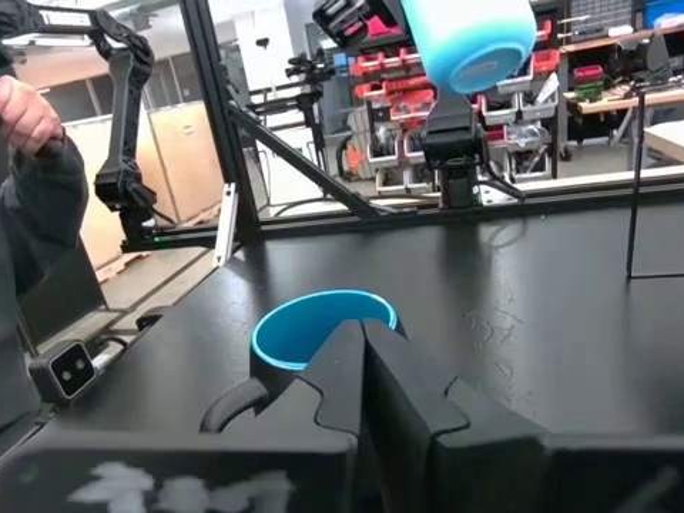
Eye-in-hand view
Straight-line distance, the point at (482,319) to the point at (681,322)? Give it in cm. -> about 15.8 centimeters
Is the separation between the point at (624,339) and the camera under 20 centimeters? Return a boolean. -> false
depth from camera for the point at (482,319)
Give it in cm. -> about 45.3 centimeters
